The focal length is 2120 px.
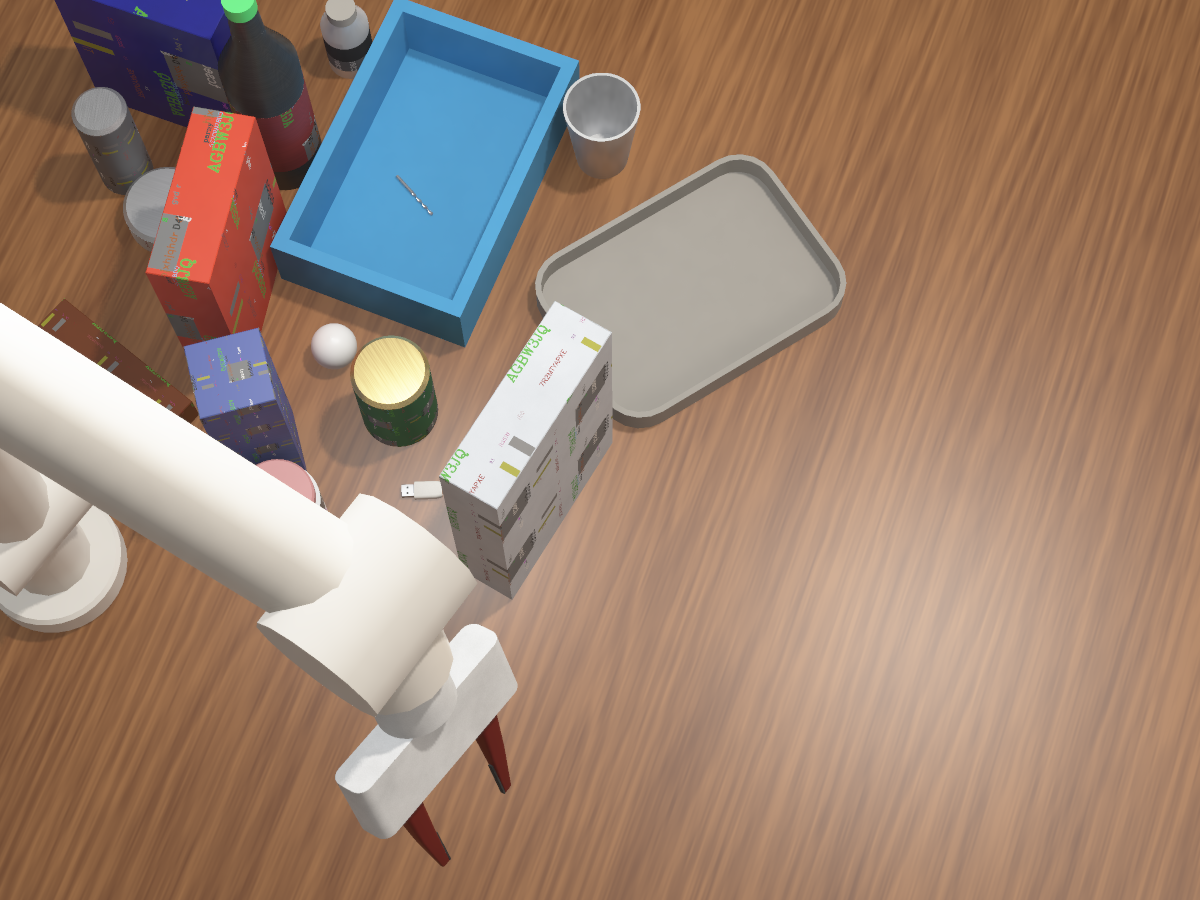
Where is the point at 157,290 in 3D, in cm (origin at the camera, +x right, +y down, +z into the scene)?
(-39.9, -14.4, 191.2)

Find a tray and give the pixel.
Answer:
(697, 286)

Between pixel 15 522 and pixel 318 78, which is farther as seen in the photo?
pixel 318 78

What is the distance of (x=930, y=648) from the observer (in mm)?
1985

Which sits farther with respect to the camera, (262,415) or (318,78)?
(318,78)

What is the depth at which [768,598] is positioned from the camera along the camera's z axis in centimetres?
200.2

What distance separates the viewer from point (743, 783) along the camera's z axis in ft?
6.376

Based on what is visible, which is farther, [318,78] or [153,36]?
[318,78]

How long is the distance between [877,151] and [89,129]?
0.783 metres

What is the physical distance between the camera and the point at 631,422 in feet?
6.724

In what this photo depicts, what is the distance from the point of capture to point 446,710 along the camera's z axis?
4.793ft

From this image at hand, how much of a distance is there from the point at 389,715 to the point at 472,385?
67.9 cm

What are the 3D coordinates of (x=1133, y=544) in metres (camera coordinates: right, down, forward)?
(0.508, 0.090, 2.018)

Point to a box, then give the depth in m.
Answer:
(243, 398), 1.849 m

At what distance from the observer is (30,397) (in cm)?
128.9

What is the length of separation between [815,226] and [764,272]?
74 mm

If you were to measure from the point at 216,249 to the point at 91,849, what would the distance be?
55.7 cm

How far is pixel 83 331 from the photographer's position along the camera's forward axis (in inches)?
81.08

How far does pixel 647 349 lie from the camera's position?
2.086m
